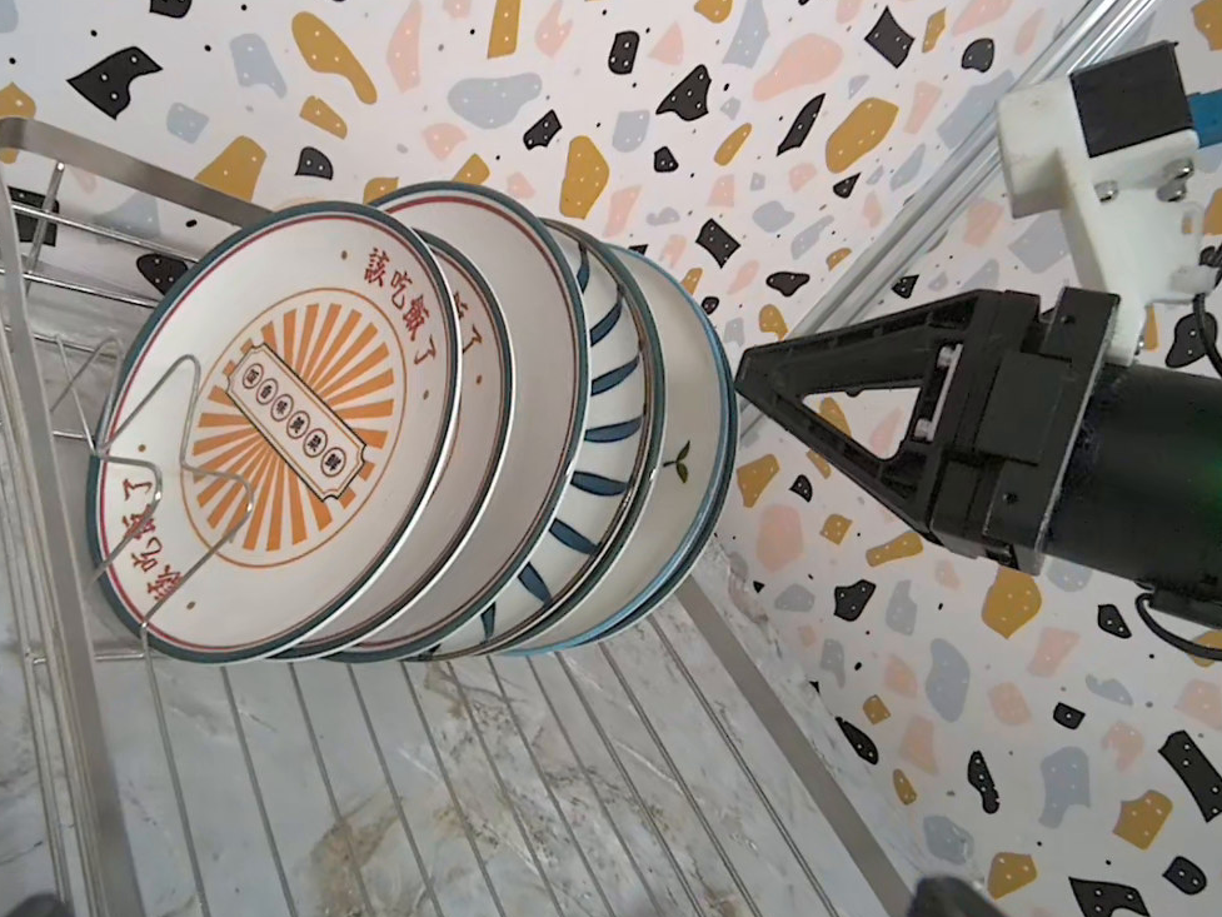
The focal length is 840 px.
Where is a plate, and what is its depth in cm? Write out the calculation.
Location: (283, 399)
Endpoints: (187, 656), (363, 208)
Span in pixels = √((363 − 187)² + (656 − 208)²) = 481 px
True span ≈ 17.8 cm
Depth = focal length × true span / span in pixels = 840 × 17.8 / 481 = 31.1 cm
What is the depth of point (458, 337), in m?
0.302
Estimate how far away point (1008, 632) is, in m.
0.677
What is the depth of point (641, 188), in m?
0.656
